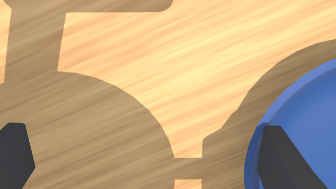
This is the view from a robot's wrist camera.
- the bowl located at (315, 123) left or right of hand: Right
